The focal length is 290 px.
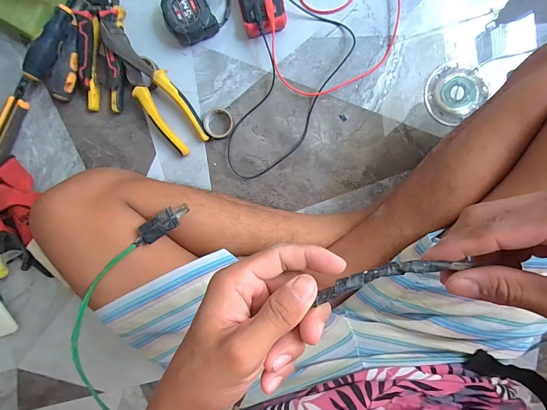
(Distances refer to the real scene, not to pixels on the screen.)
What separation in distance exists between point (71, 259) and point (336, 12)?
0.47 m

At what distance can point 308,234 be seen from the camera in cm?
39.7

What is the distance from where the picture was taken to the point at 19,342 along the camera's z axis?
495 millimetres

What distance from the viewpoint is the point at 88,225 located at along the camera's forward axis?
31.6cm

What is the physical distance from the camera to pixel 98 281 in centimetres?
32.0

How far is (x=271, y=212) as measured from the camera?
396 mm

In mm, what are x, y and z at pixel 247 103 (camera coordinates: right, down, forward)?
(-39, -155, 442)

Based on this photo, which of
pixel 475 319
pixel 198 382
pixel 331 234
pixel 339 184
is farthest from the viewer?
pixel 339 184

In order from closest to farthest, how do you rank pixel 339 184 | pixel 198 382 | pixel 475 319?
pixel 198 382
pixel 475 319
pixel 339 184

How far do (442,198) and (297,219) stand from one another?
17.6 centimetres

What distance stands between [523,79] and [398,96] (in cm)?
17.0

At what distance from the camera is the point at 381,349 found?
31.3cm

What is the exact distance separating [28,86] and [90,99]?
0.11 meters

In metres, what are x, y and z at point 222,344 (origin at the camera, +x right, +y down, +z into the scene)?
(-0.028, 0.078, 0.162)

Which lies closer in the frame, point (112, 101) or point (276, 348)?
point (276, 348)

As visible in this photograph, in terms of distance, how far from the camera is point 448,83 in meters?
0.43

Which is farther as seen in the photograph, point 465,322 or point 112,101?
point 112,101

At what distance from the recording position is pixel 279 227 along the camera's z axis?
38.5 centimetres

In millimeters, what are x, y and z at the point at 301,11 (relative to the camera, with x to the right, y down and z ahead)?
(40, -276, 415)

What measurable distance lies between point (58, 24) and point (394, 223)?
1.742 ft

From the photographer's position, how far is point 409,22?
1.372 feet

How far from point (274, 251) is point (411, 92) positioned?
373 millimetres

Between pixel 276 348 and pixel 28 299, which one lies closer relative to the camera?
pixel 276 348
